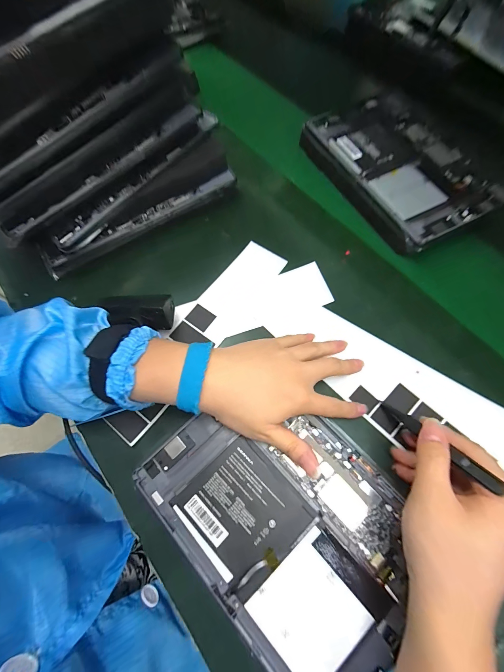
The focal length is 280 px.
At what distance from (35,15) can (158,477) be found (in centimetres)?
36.3

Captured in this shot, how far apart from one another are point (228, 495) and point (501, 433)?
26.1 cm

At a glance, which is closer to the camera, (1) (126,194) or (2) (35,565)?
(2) (35,565)

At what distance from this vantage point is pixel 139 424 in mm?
285

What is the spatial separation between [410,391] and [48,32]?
1.389ft

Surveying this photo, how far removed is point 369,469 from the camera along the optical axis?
0.250 m

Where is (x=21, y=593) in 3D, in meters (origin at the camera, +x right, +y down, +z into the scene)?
(-0.153, 0.172, 0.178)

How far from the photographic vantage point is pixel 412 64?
0.562 meters

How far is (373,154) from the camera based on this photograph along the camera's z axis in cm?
40.6

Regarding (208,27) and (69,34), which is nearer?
(69,34)

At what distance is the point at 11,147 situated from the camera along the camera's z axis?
0.798 feet

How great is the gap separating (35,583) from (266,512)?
0.564 feet

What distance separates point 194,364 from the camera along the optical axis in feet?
0.733

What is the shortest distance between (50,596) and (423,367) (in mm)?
369

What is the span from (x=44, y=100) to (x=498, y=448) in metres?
0.497

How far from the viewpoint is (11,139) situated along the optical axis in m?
0.239

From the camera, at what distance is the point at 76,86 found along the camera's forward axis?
0.809ft

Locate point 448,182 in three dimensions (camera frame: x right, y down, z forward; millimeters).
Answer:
(255, -197, 380)

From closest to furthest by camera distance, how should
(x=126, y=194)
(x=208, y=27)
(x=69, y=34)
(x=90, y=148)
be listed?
(x=69, y=34)
(x=90, y=148)
(x=126, y=194)
(x=208, y=27)

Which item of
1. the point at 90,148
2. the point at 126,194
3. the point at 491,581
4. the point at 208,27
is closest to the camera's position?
the point at 491,581

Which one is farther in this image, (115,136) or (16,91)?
(115,136)

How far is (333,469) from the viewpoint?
0.829 ft

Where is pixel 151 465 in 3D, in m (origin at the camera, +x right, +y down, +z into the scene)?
(-0.094, 0.122, 0.258)
